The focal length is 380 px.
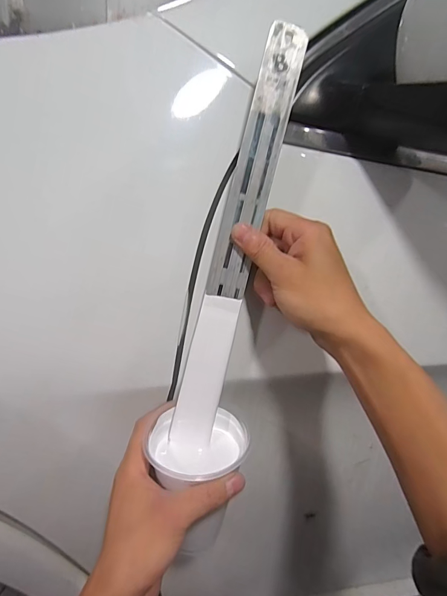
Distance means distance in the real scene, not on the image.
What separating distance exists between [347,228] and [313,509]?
1.145 feet

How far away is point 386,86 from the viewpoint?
315mm

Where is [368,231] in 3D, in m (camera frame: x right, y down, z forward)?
(0.137, -0.063, 0.356)

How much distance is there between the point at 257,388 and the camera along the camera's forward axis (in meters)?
0.362

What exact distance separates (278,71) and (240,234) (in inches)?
5.10

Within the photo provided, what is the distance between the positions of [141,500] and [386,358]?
0.201 meters

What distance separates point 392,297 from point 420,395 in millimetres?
140

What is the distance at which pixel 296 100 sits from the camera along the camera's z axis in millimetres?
345

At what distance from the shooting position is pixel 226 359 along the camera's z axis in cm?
32.0

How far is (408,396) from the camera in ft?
0.820

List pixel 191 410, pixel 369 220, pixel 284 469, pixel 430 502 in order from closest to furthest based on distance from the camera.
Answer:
1. pixel 430 502
2. pixel 191 410
3. pixel 369 220
4. pixel 284 469

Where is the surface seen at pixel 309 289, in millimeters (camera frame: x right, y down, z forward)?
(62, -6, 270)

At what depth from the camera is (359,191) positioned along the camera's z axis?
0.357 meters

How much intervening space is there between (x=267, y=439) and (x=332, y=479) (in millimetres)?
119

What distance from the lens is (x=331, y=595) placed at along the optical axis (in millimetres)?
581

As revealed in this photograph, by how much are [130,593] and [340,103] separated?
413mm

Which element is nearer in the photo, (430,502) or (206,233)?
(430,502)

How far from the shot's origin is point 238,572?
0.490 meters

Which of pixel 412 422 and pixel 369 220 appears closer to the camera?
pixel 412 422

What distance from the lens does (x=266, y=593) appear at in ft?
1.745

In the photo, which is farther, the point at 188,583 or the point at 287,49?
the point at 188,583

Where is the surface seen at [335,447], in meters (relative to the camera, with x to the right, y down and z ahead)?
(0.127, 0.168, 0.426)

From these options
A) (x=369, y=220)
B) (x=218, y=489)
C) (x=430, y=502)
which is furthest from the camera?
(x=369, y=220)
